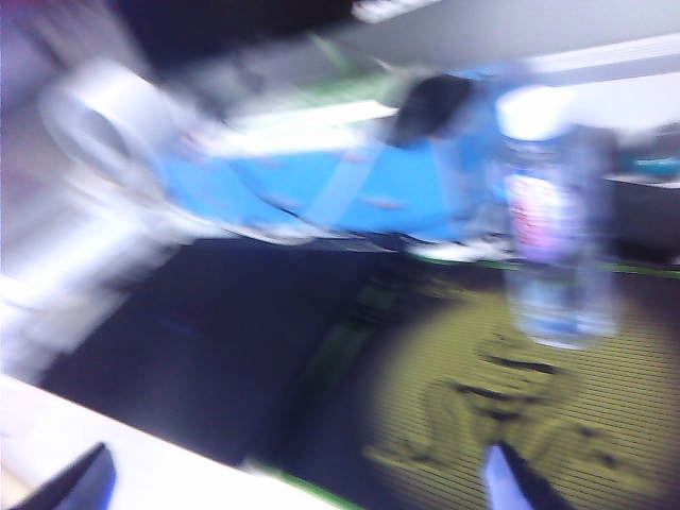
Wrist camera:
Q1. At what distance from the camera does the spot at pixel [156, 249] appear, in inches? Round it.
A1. 27

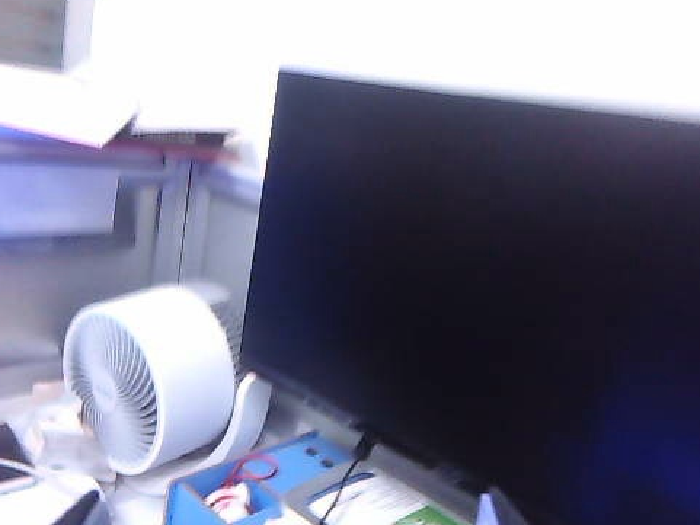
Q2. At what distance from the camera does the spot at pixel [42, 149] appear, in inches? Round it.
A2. 30

